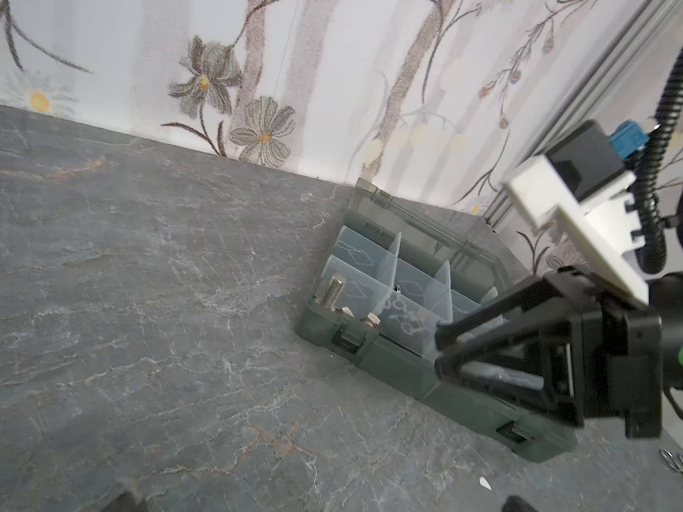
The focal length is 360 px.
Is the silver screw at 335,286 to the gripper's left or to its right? It's right for the silver screw at 335,286.
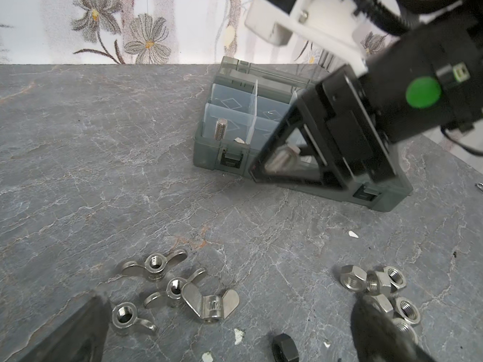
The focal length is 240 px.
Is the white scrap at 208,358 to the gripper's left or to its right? It's left for the white scrap at 208,358.
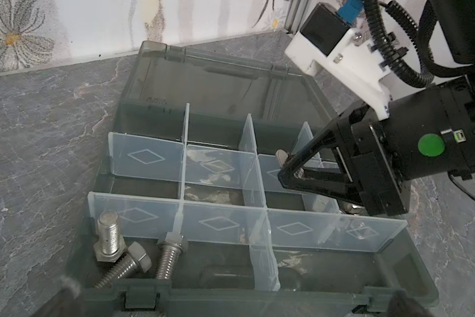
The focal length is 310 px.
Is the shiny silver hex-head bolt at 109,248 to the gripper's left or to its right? It's left for the shiny silver hex-head bolt at 109,248.
